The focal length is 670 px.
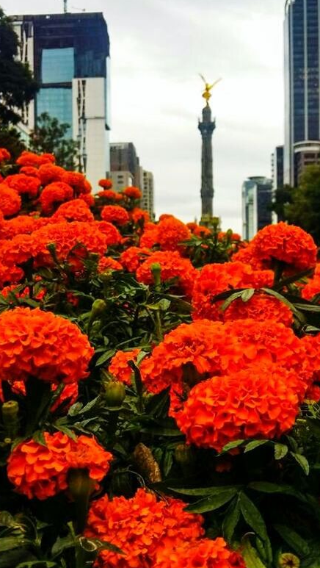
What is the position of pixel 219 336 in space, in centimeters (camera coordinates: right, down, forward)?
(13, 12, 147)

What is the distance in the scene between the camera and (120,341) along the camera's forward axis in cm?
215

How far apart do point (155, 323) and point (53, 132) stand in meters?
29.5

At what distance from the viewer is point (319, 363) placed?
162 centimetres

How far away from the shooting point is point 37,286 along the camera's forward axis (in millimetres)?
2352

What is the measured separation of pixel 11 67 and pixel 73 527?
69.8 ft

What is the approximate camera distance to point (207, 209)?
36.9 m

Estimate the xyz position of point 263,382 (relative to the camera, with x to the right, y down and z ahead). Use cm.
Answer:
(20, 19, 127)

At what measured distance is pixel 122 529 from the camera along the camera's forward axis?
1.25 metres

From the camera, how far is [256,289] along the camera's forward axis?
2.03 metres

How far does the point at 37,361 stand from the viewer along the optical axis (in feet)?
4.35

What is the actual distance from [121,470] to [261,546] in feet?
1.23

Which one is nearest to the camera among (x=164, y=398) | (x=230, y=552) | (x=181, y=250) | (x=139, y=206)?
(x=230, y=552)

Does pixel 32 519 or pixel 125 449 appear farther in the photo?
pixel 125 449

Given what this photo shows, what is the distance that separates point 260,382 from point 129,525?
0.36 meters

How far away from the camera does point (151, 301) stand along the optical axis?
2.19 meters

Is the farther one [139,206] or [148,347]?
[139,206]

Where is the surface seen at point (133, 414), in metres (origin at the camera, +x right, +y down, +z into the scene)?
(-0.06, 0.30, 1.54)

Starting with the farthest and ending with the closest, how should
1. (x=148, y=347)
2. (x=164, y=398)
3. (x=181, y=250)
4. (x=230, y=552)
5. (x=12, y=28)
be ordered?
(x=12, y=28) → (x=181, y=250) → (x=148, y=347) → (x=164, y=398) → (x=230, y=552)

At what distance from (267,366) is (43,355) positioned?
0.46 meters

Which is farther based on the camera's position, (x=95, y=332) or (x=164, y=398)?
(x=95, y=332)

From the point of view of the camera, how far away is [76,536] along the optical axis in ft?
3.92

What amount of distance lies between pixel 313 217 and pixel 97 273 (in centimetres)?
2742
